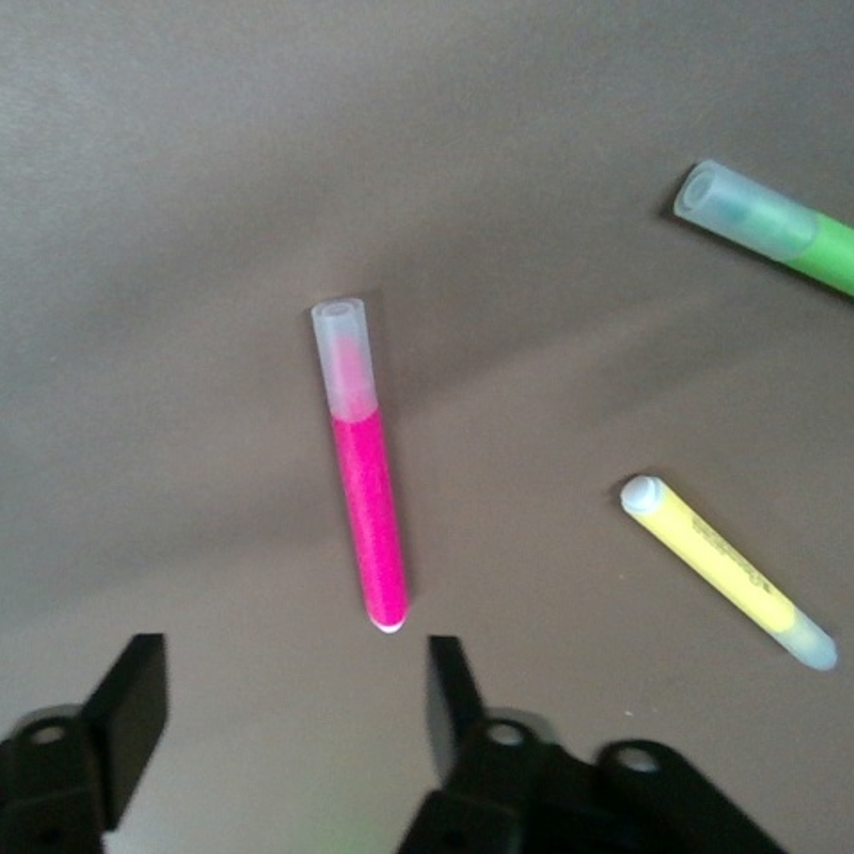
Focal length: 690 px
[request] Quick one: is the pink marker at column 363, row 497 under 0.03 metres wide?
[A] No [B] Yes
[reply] [B]
